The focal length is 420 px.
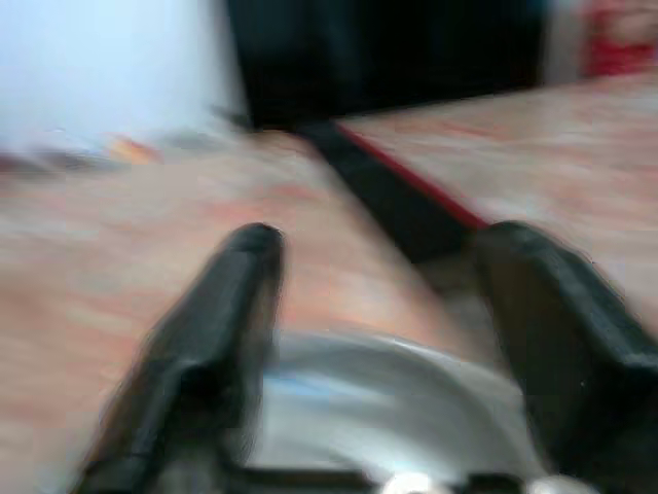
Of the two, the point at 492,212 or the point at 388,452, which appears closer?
the point at 388,452

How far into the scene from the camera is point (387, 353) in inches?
7.70

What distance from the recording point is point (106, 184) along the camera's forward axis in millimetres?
834

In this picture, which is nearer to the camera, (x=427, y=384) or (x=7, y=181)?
(x=427, y=384)

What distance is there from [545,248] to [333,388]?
0.482 feet

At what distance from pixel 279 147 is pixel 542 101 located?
1.958 feet

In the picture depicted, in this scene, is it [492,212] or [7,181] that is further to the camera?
[7,181]

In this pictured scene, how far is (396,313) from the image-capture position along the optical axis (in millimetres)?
284

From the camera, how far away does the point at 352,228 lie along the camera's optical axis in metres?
0.436

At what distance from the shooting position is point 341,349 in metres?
0.202

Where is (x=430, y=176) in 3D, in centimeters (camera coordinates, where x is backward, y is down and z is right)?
(-55.6, -8.8, 13.5)

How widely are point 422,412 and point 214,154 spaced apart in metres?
0.764

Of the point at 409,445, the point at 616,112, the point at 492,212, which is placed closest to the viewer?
the point at 409,445

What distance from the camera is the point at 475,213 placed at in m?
0.423

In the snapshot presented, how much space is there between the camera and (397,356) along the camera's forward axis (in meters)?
0.193

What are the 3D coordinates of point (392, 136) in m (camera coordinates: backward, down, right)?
(-0.811, -0.206, 0.122)

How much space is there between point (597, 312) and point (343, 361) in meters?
0.151

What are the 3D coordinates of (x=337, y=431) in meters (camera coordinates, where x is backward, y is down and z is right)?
(-0.186, 0.085, 0.004)

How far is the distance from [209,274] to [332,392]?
0.482 feet

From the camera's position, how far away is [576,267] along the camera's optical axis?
0.071m

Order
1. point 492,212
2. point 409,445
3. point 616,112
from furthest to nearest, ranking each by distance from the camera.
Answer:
point 616,112 → point 492,212 → point 409,445

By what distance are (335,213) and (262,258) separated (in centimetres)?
40.7

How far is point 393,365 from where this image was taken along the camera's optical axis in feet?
0.634
